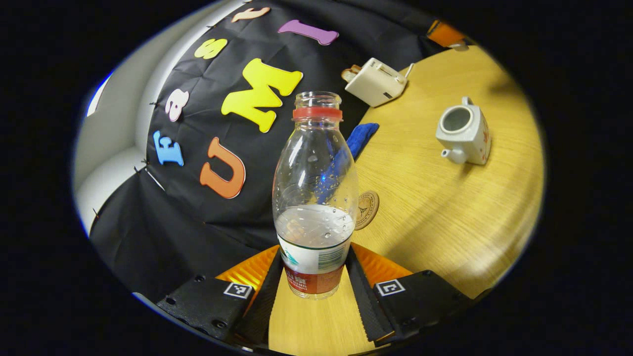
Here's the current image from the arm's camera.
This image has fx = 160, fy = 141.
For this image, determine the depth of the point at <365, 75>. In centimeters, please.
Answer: Estimated at 36.1 centimeters.
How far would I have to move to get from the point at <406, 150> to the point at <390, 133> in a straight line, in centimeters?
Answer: About 11.2 centimeters.
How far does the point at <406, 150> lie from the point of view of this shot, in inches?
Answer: About 10.7 inches from the camera.
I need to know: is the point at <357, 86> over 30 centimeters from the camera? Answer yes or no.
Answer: yes
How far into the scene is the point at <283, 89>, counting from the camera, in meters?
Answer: It's roughly 0.524 meters from the lens.
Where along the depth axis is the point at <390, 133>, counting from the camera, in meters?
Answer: 0.360 meters, roughly.
